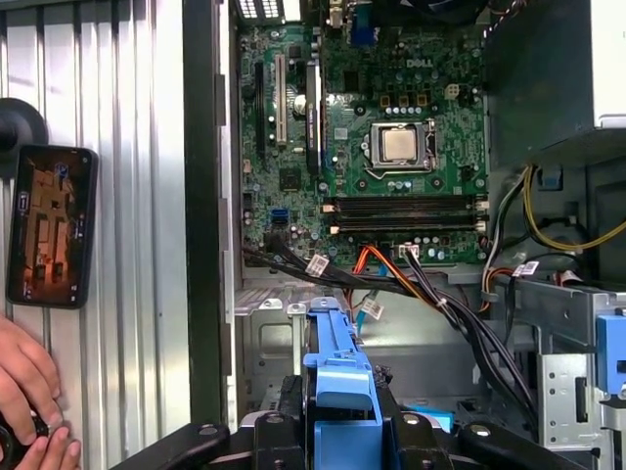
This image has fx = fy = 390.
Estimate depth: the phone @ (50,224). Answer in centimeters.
39.2
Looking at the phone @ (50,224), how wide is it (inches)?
3.3
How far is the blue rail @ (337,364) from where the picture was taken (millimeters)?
134
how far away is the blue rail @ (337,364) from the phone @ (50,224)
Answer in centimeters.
38.4
